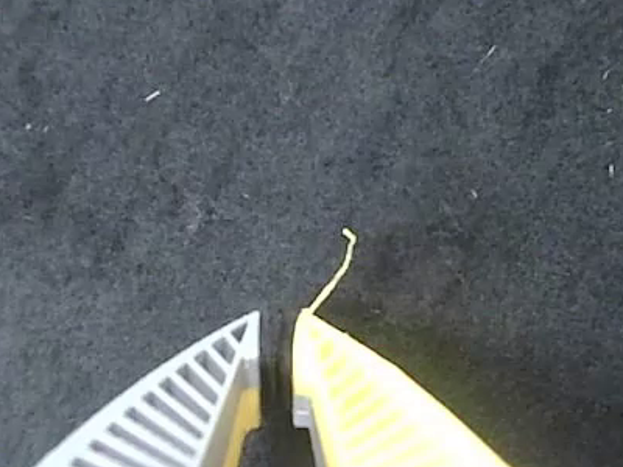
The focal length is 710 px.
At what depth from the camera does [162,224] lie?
14.6 cm

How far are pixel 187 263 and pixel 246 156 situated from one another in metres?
0.03

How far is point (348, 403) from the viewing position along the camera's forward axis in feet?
0.34

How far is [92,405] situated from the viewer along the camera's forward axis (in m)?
0.14

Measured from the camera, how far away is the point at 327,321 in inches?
5.53

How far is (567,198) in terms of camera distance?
138mm

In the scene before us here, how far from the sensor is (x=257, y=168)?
0.474ft

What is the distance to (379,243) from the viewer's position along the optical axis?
0.463 ft

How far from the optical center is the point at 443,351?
0.14 m

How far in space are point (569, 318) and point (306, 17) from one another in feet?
0.26

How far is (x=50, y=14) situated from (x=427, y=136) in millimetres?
84

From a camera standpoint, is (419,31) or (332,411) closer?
(332,411)

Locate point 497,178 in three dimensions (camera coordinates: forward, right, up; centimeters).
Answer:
(14.0, 3.7, 1.1)

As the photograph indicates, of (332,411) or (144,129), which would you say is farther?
(144,129)

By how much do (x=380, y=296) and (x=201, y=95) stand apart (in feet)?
0.18

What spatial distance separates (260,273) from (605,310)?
6.7cm

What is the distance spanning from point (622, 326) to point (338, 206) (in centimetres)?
5.9

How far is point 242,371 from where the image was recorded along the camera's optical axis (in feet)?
0.38

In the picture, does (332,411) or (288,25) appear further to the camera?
(288,25)

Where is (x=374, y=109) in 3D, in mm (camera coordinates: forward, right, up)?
(144, 13, 25)

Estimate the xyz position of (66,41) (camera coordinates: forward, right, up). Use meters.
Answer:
(0.150, -0.052, 0.041)
